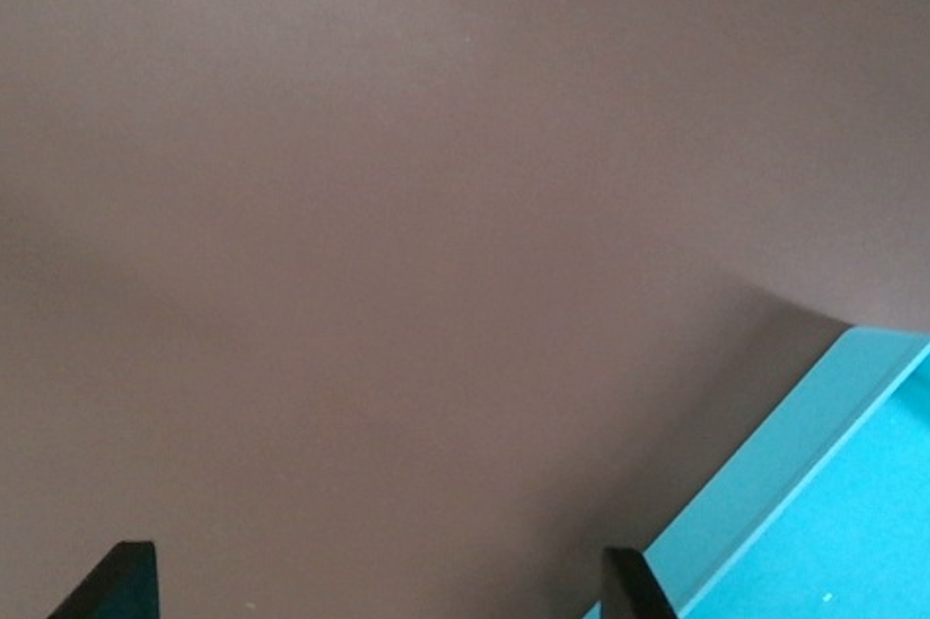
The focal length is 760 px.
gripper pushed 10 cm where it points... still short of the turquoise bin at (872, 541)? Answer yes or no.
yes
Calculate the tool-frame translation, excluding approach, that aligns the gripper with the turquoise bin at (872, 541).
11.4 in right; 5.3 in down
